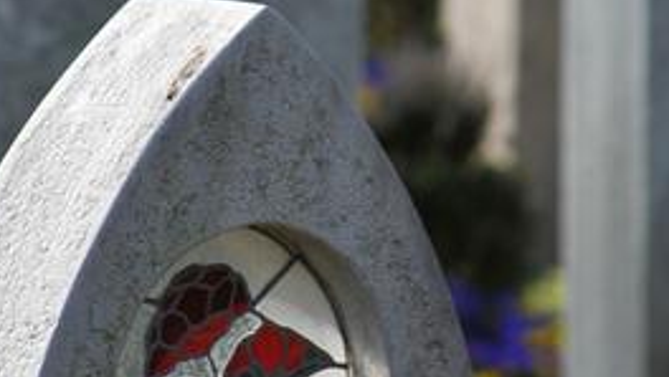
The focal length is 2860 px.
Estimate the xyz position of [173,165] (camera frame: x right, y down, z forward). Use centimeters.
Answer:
(-19, -3, 333)

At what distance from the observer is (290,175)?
11.4 ft

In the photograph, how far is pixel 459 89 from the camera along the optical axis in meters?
9.04

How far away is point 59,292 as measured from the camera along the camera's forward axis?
3.27 metres

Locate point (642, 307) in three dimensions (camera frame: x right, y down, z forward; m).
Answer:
(0.60, 0.23, 5.52)

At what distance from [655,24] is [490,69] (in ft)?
14.3

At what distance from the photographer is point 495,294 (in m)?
8.58

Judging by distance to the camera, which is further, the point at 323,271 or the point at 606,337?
the point at 606,337

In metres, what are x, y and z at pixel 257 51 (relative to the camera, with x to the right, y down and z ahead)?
(-0.09, -0.16, 3.41)

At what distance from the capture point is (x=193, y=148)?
3348mm

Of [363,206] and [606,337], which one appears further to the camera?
[606,337]

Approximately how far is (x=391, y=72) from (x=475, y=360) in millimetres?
1766

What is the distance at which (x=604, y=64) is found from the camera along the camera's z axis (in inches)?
221

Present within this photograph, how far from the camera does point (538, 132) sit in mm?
9764

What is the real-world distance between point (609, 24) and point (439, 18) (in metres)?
5.96

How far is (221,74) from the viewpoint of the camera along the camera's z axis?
11.0ft

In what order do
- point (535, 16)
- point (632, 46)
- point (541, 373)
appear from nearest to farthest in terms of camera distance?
point (632, 46)
point (541, 373)
point (535, 16)

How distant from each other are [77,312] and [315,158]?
39 centimetres

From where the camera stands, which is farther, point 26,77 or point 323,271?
point 26,77

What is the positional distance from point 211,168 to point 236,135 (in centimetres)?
5

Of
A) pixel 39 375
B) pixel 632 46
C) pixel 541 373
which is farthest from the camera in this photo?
pixel 541 373

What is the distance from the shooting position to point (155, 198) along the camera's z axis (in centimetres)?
332

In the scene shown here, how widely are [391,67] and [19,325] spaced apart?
19.9ft
